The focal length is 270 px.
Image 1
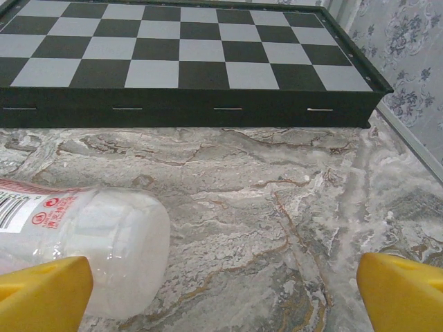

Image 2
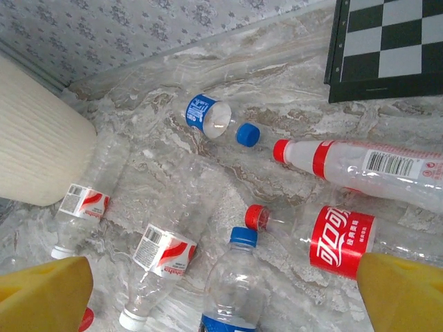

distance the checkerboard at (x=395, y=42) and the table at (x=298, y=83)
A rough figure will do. 13 cm
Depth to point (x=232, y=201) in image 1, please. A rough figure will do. 19 cm
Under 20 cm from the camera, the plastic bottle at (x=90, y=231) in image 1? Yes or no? yes
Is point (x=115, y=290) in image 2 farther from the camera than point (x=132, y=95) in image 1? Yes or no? yes
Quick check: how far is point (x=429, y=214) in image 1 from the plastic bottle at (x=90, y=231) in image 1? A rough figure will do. 22 cm
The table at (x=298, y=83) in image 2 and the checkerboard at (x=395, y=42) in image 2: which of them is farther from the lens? the table
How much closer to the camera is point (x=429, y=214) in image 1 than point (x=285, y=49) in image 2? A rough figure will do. 25 cm
